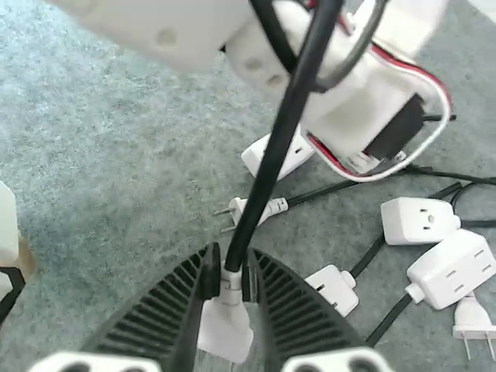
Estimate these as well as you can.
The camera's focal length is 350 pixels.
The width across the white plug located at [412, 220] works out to three centimetres.
